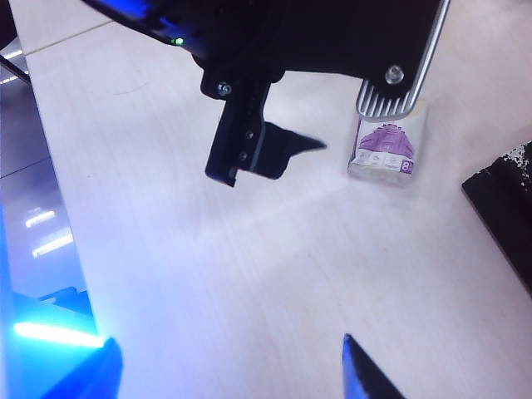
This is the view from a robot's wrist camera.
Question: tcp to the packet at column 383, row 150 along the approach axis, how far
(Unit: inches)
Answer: Approximately 9 inches.

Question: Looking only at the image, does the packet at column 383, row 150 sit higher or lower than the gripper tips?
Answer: Higher.

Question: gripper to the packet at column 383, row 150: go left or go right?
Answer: Right.

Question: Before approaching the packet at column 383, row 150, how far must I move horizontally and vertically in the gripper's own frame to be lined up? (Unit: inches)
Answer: 4 inches to the right and 2 inches down.

